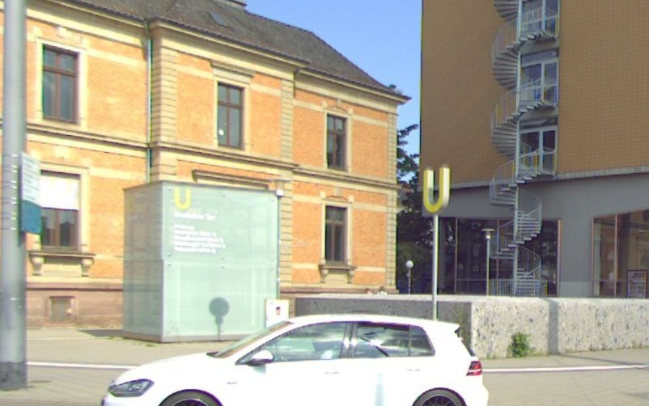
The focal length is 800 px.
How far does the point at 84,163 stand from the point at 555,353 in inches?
738

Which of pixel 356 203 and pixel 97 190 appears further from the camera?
pixel 356 203

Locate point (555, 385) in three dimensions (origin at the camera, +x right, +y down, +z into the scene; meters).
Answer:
(4.14, 3.15, 13.90)

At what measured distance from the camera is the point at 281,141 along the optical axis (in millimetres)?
35474

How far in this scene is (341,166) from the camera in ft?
127

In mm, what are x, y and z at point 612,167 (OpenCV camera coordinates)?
(14660, -1929, 39775)

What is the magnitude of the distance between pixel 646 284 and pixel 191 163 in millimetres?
20346

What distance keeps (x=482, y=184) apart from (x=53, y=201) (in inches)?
967

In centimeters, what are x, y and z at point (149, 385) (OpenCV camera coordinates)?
(-168, 174, 829)

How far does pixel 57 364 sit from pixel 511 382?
8989 mm

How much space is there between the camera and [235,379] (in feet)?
27.5

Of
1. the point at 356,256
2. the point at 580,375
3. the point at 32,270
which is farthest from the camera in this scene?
the point at 356,256

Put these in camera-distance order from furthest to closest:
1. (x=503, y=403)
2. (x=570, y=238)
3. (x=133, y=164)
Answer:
1. (x=570, y=238)
2. (x=133, y=164)
3. (x=503, y=403)

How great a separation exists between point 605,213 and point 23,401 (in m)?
33.4

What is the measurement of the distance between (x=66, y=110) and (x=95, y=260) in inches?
201

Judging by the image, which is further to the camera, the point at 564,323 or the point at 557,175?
the point at 557,175

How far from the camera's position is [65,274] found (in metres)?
30.1

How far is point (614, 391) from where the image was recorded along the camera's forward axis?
13228 millimetres

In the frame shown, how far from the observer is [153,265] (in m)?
22.3

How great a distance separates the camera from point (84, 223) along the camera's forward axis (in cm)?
3073

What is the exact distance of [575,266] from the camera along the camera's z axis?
4130 cm

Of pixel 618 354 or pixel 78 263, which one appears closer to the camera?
pixel 618 354

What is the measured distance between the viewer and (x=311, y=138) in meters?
37.6
